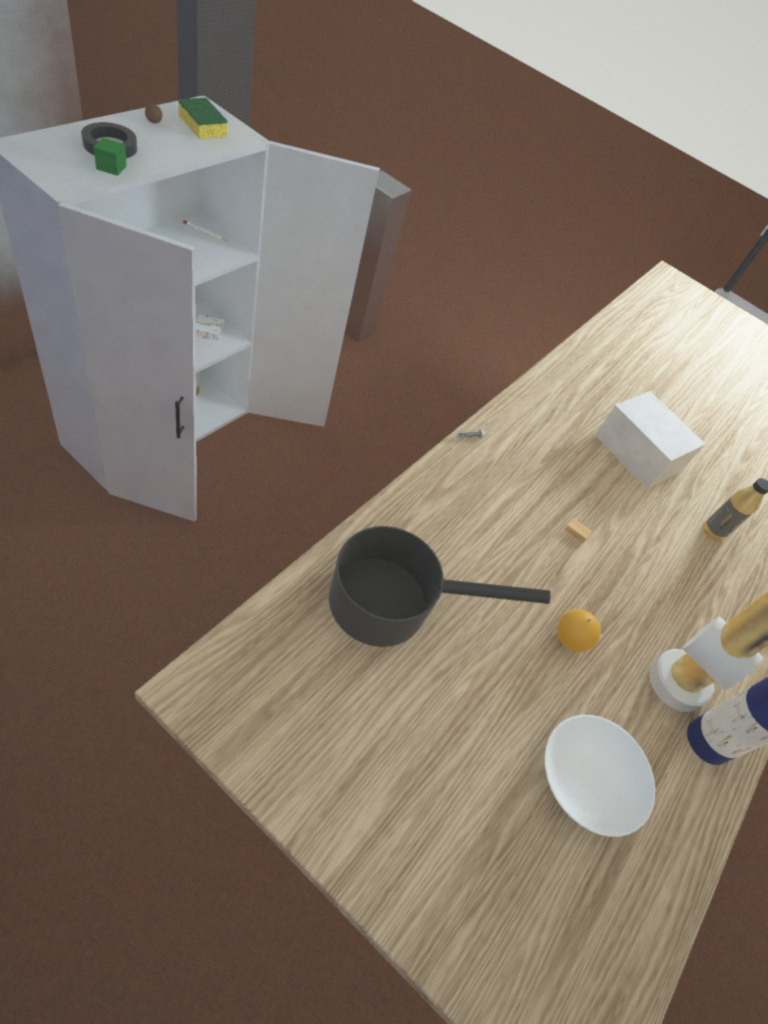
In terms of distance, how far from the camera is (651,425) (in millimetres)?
1381

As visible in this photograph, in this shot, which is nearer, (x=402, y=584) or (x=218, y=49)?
(x=402, y=584)

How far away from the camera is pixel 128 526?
2.016 metres

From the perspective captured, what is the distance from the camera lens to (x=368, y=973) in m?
1.488

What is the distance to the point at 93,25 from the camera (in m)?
3.912

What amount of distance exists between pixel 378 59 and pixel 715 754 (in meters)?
4.958

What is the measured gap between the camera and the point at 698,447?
54.05 inches

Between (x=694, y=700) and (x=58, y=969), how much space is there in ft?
4.495

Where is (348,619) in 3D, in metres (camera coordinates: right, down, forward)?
(-0.054, 0.165, 1.022)

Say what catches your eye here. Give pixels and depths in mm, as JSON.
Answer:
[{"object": "pot", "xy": [398, 586], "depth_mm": 1123}, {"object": "box", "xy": [648, 439], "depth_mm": 1356}]

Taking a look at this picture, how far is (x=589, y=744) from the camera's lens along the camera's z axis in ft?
3.364

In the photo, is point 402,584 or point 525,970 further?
point 402,584

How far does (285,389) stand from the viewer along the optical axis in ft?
7.520

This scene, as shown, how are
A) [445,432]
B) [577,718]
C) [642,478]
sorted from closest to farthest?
[577,718]
[642,478]
[445,432]

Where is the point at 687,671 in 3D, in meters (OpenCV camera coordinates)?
(0.486, 0.255, 1.066)

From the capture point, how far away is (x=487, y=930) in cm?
85.3

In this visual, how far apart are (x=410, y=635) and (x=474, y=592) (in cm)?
12.3

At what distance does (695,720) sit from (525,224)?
3.208m
